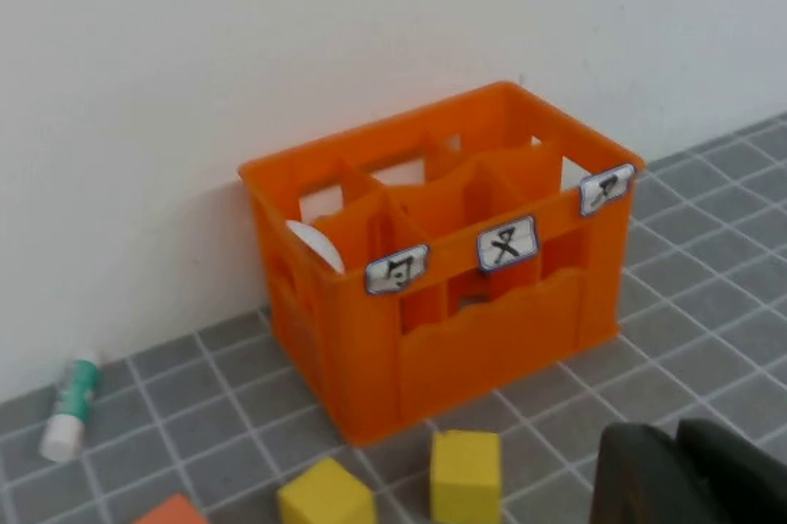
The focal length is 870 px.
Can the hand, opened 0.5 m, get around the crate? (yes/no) yes
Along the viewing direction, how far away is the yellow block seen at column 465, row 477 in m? 0.449 m
